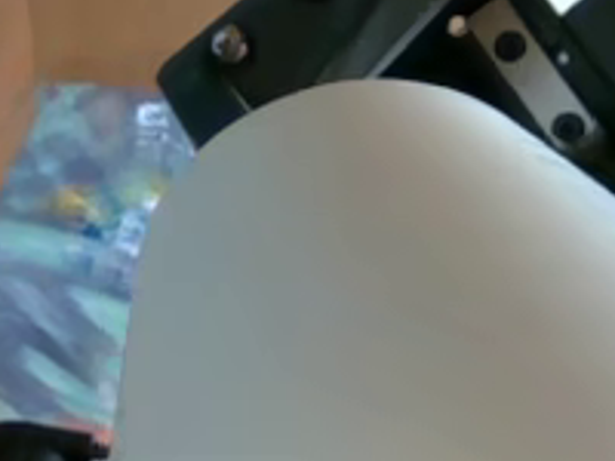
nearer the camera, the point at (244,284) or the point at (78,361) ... The point at (244,284)
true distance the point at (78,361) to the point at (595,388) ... 116.9 centimeters
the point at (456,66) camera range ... 20.0 centimeters
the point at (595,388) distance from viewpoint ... 7.1 centimeters
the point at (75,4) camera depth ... 92.0 centimeters
